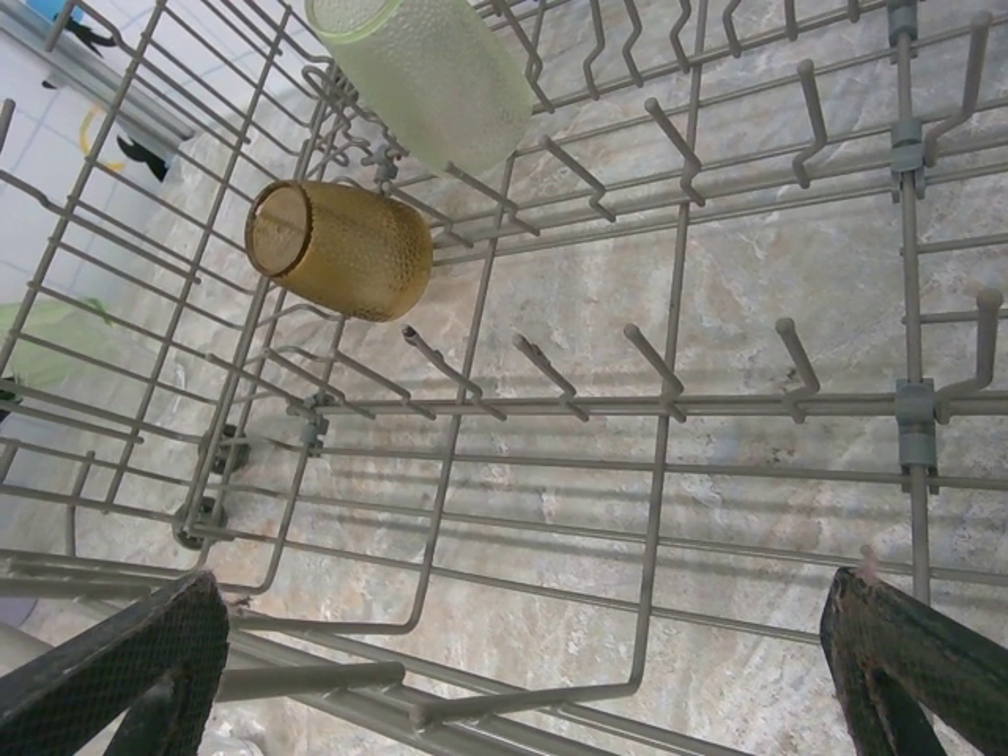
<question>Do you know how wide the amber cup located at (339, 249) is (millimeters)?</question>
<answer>64 mm.</answer>
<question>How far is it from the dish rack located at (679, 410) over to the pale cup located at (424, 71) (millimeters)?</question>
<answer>197 mm.</answer>
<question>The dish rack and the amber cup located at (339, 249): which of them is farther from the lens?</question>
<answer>The amber cup.</answer>
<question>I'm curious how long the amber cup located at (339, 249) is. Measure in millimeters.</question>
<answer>98 mm.</answer>
